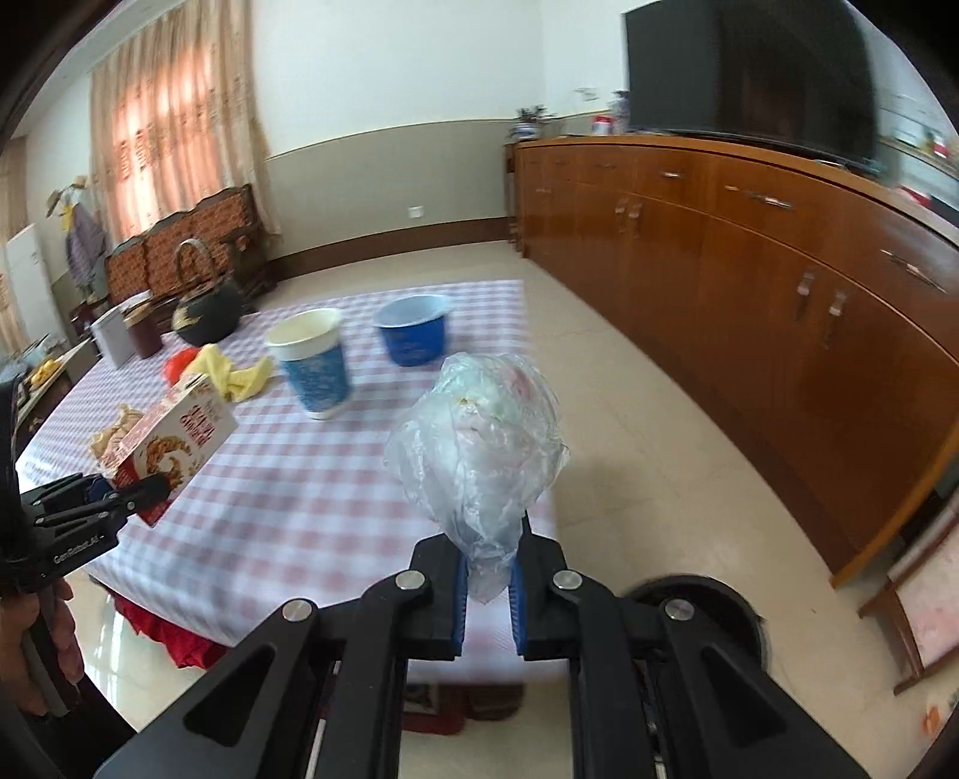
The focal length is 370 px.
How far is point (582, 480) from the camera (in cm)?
81.9
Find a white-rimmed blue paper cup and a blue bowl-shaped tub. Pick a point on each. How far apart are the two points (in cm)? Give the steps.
White-rimmed blue paper cup: pixel (315, 366), depth ≈ 28.1 cm
Blue bowl-shaped tub: pixel (414, 330), depth ≈ 34.5 cm
Gap across the image ≈ 8.3 cm
Depth gap = 34.5 - 28.1 = 6.4 cm
Straight-line distance = sqrt(gap across the image^2 + depth gap^2) = sqrt(8.3^2 + 6.4^2) = 10.5 cm
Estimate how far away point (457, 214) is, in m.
2.435
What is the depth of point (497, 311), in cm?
46.6
